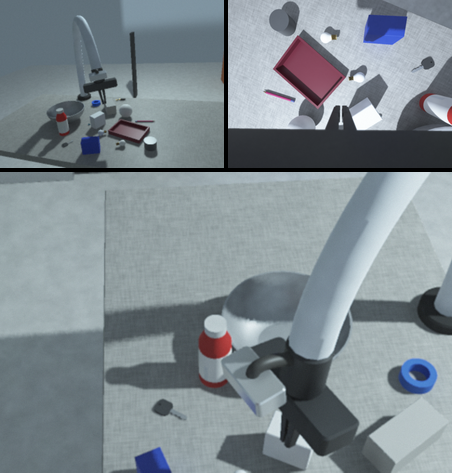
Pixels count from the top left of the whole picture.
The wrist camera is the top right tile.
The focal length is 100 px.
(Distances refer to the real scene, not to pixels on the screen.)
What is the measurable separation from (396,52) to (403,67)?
0.039 m

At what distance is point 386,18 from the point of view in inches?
7.39

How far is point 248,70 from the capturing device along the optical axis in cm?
28.8

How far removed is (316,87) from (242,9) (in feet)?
0.931

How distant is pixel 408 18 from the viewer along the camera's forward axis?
9.17 inches

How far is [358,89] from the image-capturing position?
0.855 feet

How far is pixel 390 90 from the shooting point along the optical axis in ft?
0.829

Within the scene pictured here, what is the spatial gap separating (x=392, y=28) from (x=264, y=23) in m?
0.308

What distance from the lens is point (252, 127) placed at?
30.4 centimetres

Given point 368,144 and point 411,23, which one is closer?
point 368,144

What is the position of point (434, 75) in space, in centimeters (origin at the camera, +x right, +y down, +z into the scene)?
(21.9, -2.0, 23.9)

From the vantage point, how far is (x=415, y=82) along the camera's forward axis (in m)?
0.245

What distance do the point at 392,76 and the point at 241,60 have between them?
404 mm

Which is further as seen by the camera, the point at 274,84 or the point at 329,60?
the point at 274,84

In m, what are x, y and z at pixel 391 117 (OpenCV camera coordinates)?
(0.128, 0.085, 0.259)

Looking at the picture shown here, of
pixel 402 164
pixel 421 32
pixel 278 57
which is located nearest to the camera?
pixel 402 164

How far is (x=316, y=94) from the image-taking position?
27.0 centimetres
